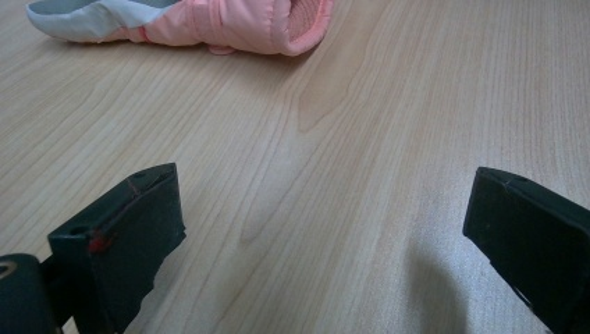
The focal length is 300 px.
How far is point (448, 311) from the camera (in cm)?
9.6
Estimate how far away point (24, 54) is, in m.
0.204
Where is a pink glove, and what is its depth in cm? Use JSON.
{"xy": [267, 27], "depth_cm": 14.6}
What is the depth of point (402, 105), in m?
0.147
